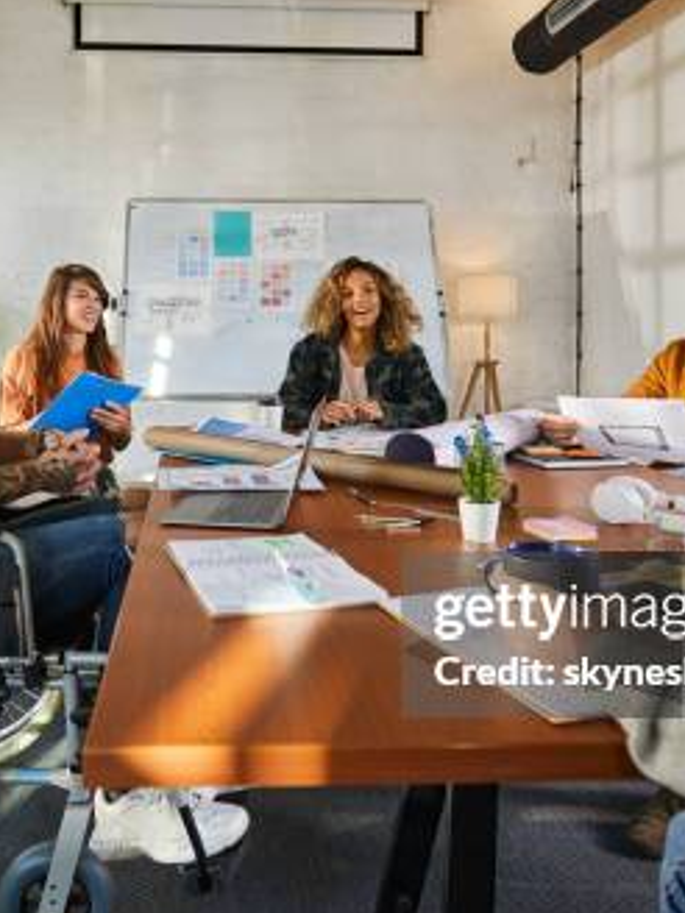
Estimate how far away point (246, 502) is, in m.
1.775
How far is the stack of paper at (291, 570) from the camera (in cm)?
130.4
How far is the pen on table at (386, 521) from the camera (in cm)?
168.9
